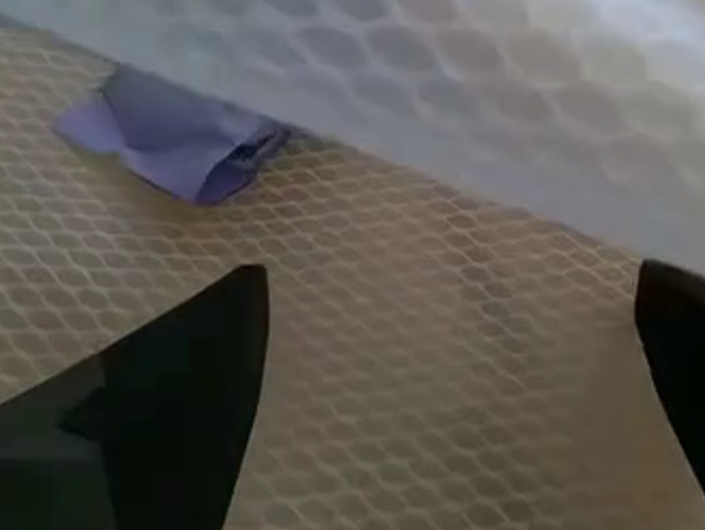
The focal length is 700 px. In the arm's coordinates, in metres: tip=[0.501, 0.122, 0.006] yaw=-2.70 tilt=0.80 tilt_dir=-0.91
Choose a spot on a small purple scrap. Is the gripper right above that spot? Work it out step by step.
Small purple scrap: at (172, 138)
Going straight down, the gripper lands at: (475, 319)
Error right in the picture ≈ -0.062 m
Error up in the picture ≈ 0.040 m
Picture right, in the arm's axes = (cos(yaw), sin(yaw)) = (cos(-2.70), sin(-2.70)) = (-0.904, -0.427)
Picture up, in the arm's axes = (-sin(yaw), cos(yaw)) = (0.427, -0.904)
Move = error right × picture right + error up × picture up = -0.062 × (-0.904, -0.427) + 0.040 × (0.427, -0.904) = (0.073, -0.010) m
New position = tip + move = (0.501, 0.122) + (0.073, -0.010) = (0.574, 0.112) m
Length of the move = √(0.073² + (-0.010)²) = 0.074 m
Lined up (within 0.02 m)? 0.074 ≥ 0.02, so no
